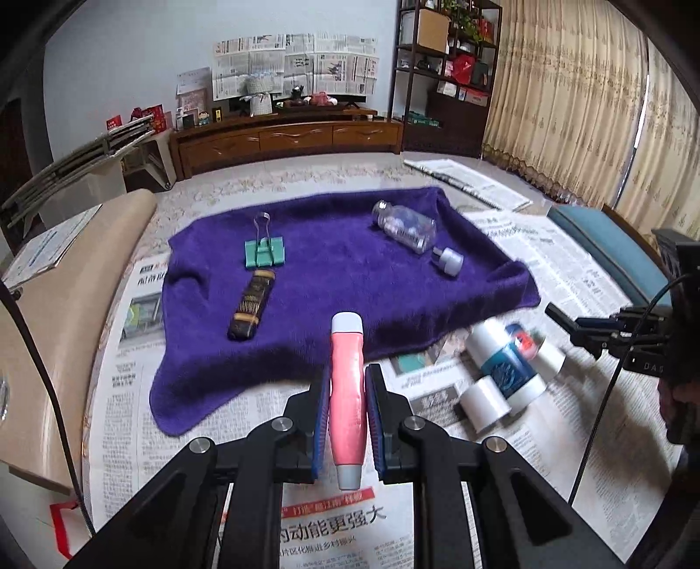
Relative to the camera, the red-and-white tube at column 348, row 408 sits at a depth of 11 cm.
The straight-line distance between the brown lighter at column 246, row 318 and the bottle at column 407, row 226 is 20 cm.
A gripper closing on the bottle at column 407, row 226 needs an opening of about 4 cm.
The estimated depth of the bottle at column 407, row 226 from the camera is 30 cm.
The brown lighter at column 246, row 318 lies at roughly 21 cm from the camera.
